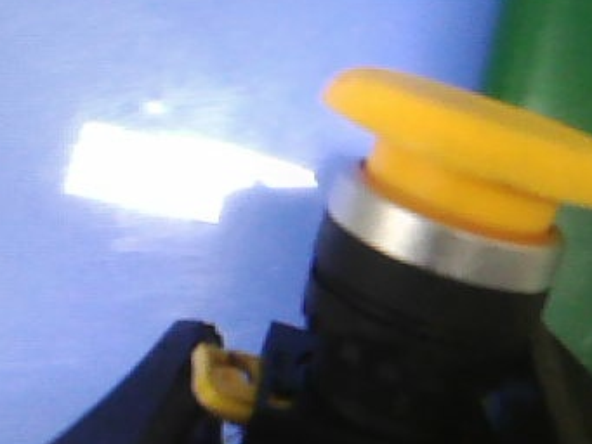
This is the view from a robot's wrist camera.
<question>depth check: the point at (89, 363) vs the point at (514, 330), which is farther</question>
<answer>the point at (89, 363)</answer>
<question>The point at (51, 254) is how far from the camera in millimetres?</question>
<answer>226 mm</answer>
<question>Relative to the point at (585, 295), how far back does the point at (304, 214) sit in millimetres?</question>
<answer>69 mm</answer>
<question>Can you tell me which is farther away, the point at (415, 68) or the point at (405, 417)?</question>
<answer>the point at (415, 68)</answer>
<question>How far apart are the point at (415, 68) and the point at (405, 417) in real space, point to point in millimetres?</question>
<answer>138 mm</answer>
